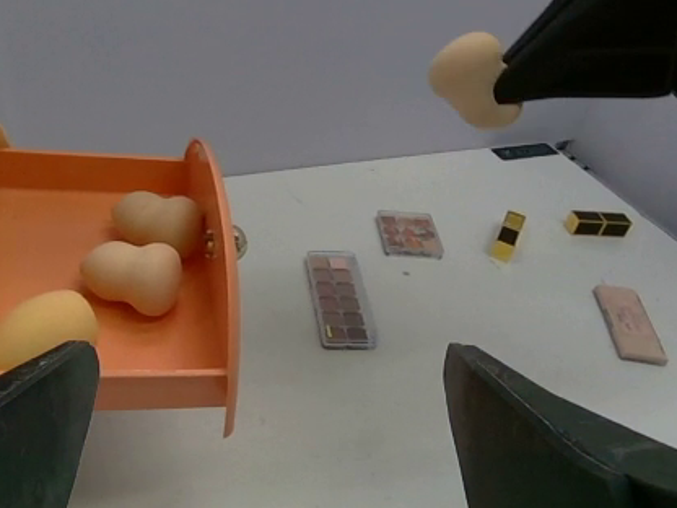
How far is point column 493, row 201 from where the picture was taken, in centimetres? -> Approximately 84.2 centimetres.
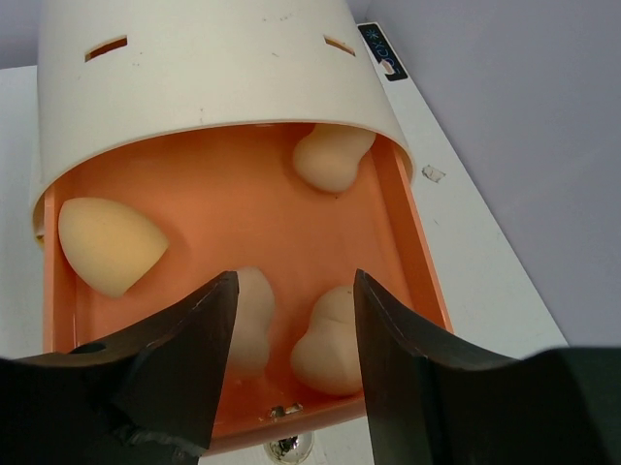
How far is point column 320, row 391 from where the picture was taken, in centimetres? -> Approximately 18.5 centimetres.
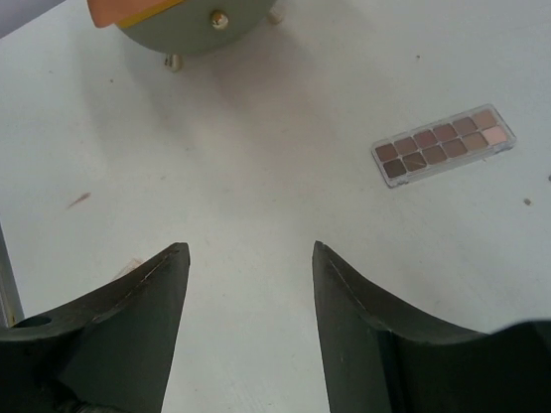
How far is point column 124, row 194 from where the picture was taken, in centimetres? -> Approximately 45.4 centimetres.
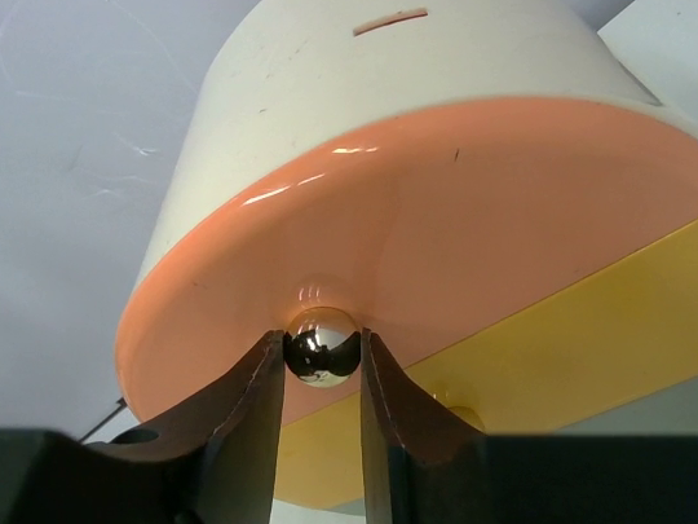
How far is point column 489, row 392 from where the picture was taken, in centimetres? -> Approximately 17.6 centimetres.
